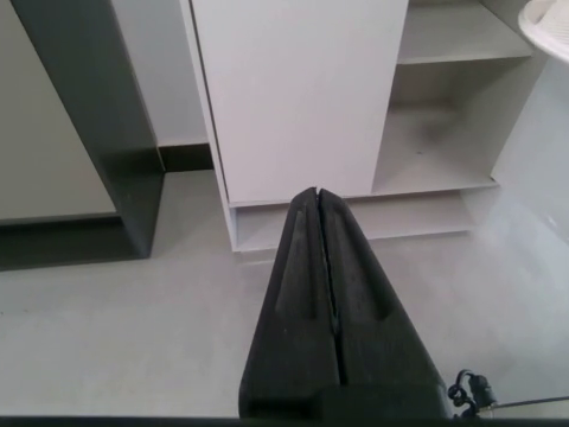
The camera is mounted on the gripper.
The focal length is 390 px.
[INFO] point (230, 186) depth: 0.652 meters
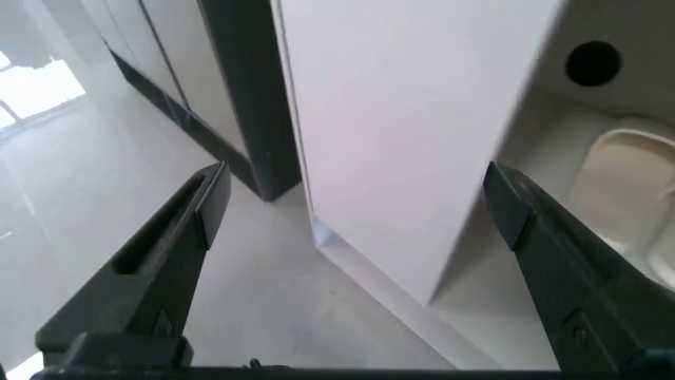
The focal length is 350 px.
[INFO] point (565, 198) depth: 0.430 meters
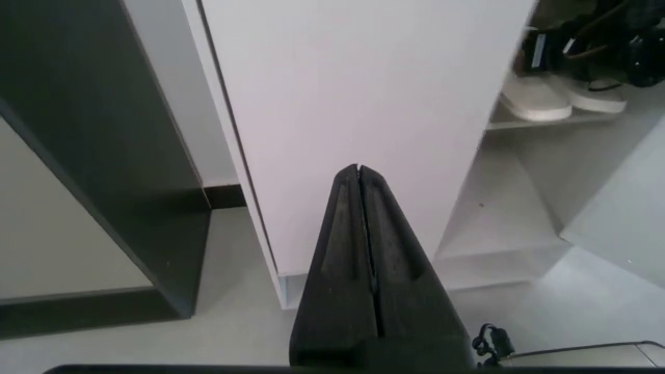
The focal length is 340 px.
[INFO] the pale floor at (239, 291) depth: 0.680 meters
